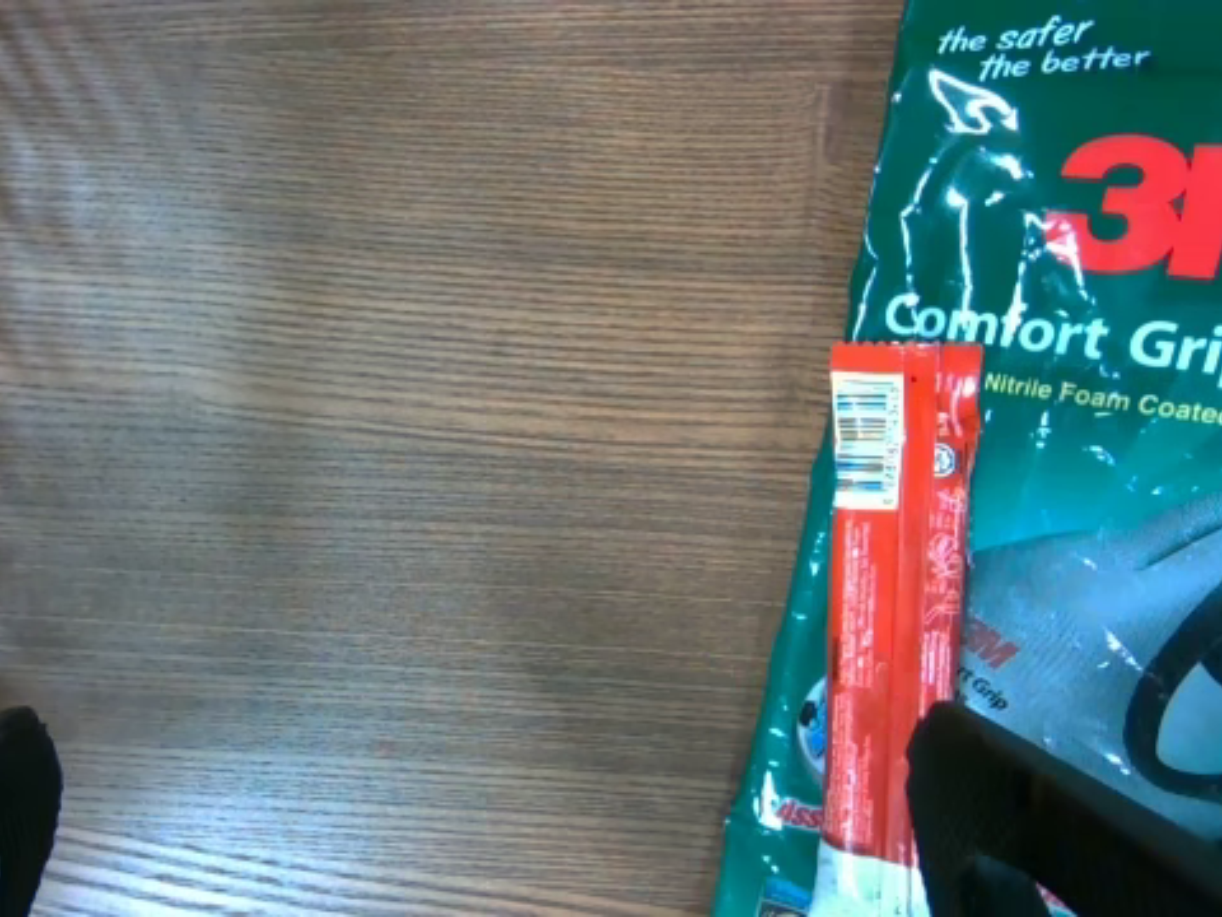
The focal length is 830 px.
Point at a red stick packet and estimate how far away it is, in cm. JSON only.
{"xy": [902, 383], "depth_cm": 19.1}
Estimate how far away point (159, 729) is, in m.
0.233
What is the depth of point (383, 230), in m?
0.219
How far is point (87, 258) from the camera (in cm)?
22.7
